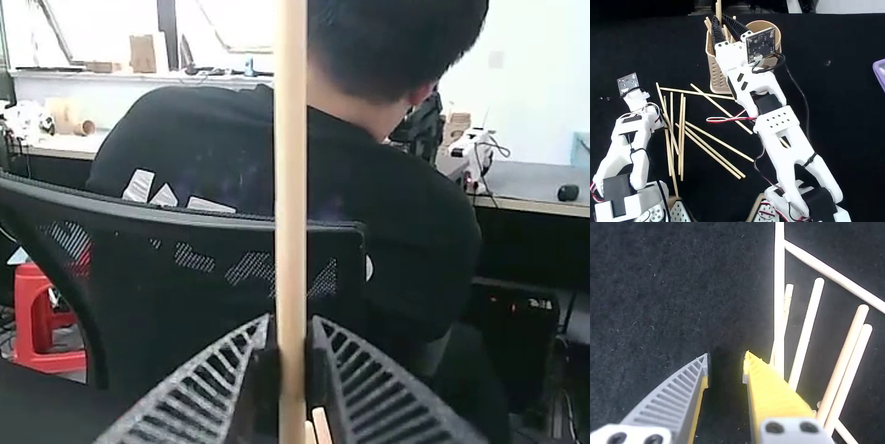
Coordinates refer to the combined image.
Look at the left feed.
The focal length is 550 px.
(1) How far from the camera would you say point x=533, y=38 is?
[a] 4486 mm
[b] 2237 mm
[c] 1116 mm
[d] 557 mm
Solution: [c] 1116 mm
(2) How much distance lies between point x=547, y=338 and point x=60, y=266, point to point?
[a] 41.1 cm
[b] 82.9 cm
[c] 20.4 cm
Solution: [b] 82.9 cm
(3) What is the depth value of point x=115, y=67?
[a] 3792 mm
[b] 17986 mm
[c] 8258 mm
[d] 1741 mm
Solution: [d] 1741 mm
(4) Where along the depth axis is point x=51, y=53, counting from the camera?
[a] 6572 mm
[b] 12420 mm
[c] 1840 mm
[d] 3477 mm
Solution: [c] 1840 mm
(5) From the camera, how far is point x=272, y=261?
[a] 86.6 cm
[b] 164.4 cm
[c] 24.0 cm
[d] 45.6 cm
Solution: [d] 45.6 cm
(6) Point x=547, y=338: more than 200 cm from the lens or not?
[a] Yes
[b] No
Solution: [b] No
